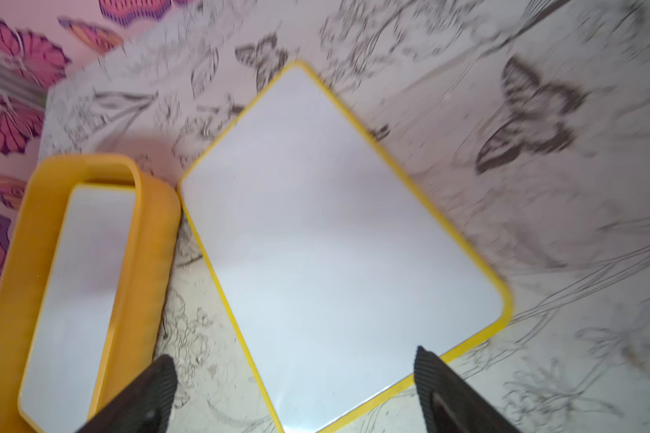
Prompt: What's the approach distance from the fingertips to the whiteboard near column 349, row 280? Tell me briefly.
Response: 12.2 centimetres ahead.

Prompt: Should you shift left or right to be lined up with the whiteboard near column 349, row 280? Tell me briefly.
Response: That's right.

